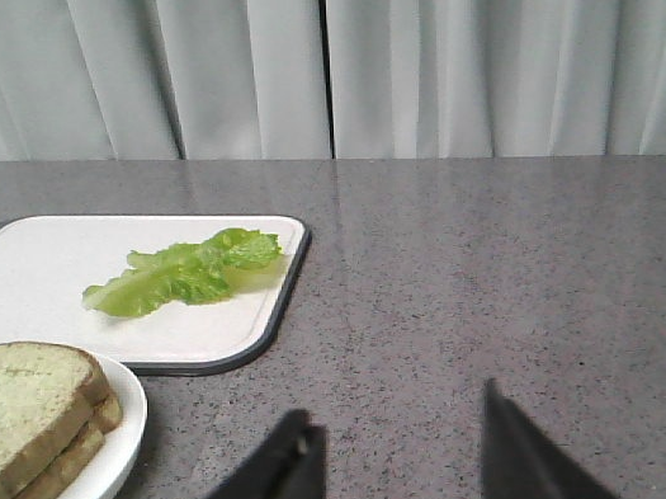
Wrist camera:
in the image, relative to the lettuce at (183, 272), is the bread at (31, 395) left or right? left
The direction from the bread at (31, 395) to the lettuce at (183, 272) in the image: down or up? up
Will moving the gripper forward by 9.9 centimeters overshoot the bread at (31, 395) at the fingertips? nope
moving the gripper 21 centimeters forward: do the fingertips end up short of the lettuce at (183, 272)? yep
